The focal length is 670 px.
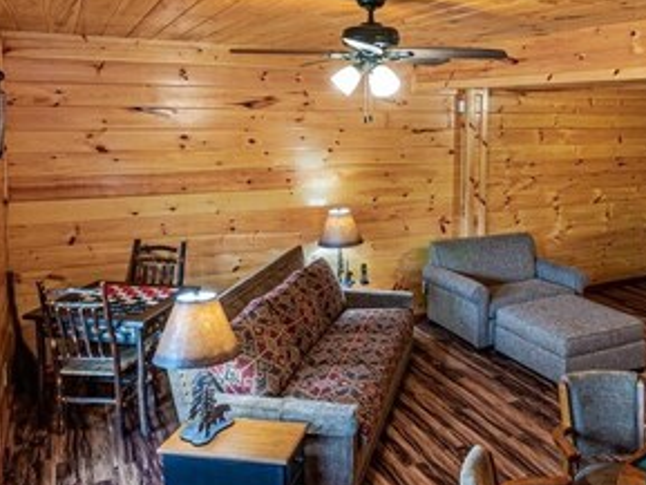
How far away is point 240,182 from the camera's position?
5.50 m

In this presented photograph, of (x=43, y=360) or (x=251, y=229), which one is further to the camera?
(x=251, y=229)

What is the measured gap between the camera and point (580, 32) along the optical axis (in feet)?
13.6

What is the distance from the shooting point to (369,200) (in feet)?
19.9

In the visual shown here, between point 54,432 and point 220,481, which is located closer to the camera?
point 220,481

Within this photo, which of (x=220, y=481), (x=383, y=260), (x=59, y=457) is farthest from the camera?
(x=383, y=260)

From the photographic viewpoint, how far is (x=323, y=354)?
4.39 meters

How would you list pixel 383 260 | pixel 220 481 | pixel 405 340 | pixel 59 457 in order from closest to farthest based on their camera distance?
pixel 220 481, pixel 59 457, pixel 405 340, pixel 383 260

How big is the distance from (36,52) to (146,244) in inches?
62.7

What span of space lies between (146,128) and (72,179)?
0.66 metres

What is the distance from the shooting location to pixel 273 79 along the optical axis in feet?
17.9

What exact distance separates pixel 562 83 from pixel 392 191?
199cm

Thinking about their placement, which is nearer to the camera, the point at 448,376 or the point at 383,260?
the point at 448,376

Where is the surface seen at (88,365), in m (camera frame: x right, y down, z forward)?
(-1.46, 0.76, 4.27)

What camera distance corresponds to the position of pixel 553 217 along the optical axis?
7.19 metres

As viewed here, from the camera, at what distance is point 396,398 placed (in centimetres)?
475

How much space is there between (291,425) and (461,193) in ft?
12.4

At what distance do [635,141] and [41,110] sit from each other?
6.31m

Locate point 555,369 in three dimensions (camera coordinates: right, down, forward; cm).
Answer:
(170, 92, 489)

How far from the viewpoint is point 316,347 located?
452cm

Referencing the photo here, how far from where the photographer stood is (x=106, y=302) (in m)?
4.00

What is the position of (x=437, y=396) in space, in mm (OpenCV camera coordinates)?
(818, 1094, 4829)

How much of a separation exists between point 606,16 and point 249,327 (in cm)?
260
